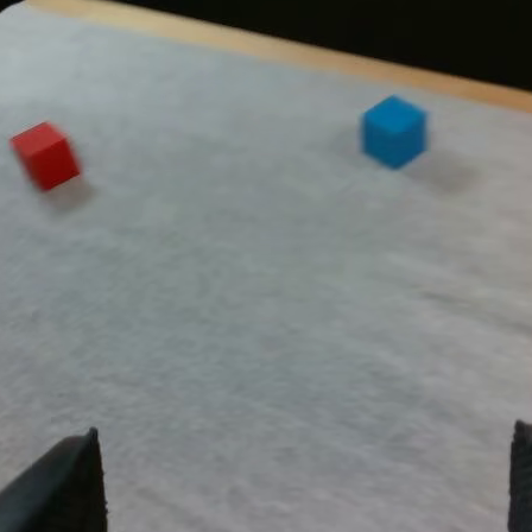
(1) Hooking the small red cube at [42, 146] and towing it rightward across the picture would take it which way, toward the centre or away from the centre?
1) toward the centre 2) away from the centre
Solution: 1
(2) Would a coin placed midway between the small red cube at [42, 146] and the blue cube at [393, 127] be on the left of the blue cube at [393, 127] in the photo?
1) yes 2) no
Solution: 1
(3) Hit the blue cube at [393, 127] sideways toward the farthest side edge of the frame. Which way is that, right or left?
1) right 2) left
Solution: 2
